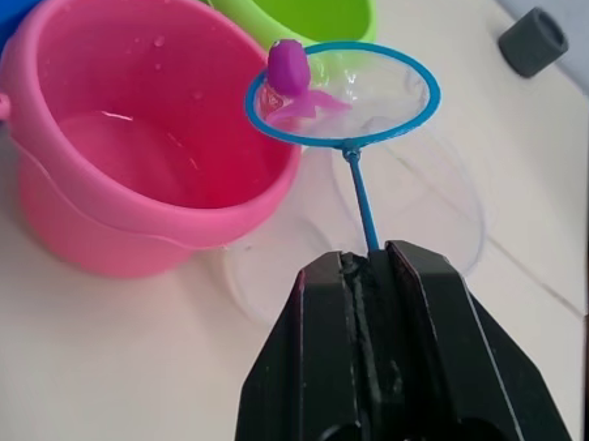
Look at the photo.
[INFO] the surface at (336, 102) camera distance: 8 in
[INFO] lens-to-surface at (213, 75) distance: 10 in
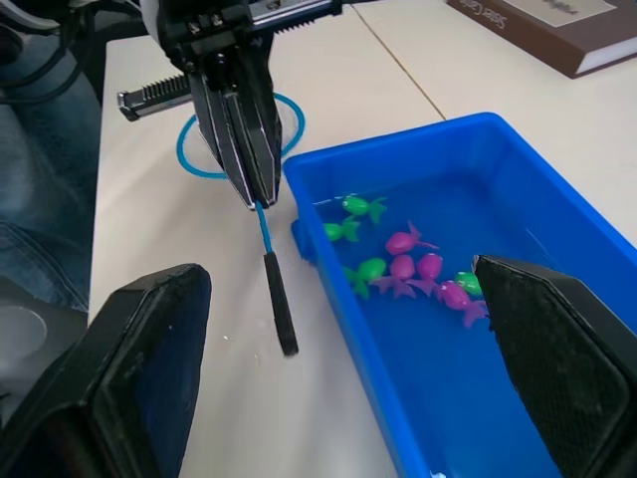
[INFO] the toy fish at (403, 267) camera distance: 11 in
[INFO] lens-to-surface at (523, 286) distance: 3 in
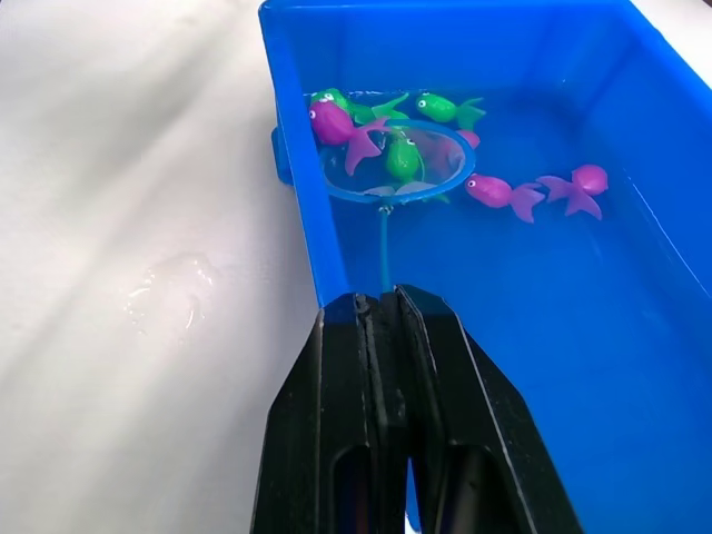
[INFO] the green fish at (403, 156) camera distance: 8 in
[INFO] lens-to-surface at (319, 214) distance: 6 in
